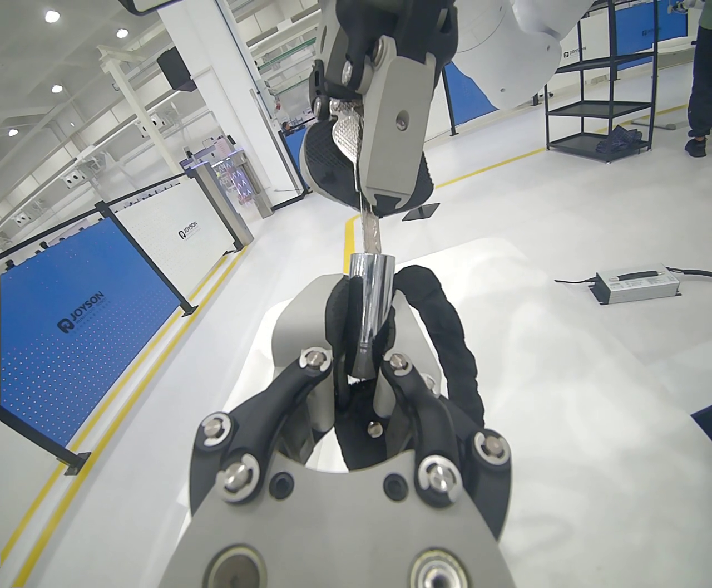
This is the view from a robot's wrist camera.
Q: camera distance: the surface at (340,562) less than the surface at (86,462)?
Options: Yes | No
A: Yes
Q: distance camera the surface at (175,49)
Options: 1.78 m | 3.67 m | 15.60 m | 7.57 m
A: 3.67 m
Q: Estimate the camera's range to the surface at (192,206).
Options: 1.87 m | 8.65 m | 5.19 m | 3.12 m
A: 3.12 m
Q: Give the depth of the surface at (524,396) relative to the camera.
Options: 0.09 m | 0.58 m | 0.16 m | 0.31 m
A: 0.31 m
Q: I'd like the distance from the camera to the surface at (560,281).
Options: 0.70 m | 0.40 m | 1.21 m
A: 1.21 m
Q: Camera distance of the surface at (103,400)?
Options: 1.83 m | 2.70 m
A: 1.83 m
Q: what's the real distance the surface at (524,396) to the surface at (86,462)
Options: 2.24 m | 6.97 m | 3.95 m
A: 2.24 m
